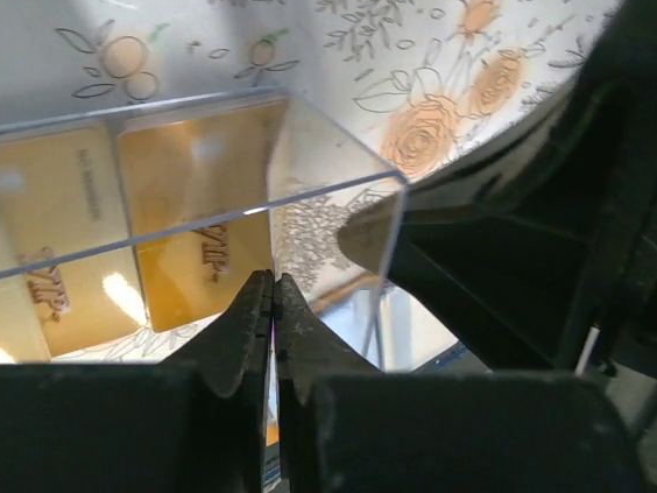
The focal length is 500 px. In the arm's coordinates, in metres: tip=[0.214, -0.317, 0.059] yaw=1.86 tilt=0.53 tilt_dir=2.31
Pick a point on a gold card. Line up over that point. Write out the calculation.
Gold card: pixel (51, 171)
Spot straight below the gripper: (228, 221)
Error right in the image: about -0.050 m
Error up in the image: about 0.029 m
Image right, in the arm's axes = (cos(yaw), sin(yaw)) = (cos(1.86), sin(1.86)) = (-0.285, 0.958)
Image up, in the arm's axes = (-sin(yaw), cos(yaw)) = (-0.958, -0.285)
Move = error right * image right + error up * image up = -0.050 * (-0.285, 0.958) + 0.029 * (-0.958, -0.285) = (-0.014, -0.056) m
Target = tip + move = (0.214, -0.317) + (-0.014, -0.056) = (0.200, -0.373) m
Length of the move = sqrt((-0.014)^2 + (-0.056)^2) = 0.058 m
Lined up before moving (within 0.02 m)? 0.058 >= 0.02, so no
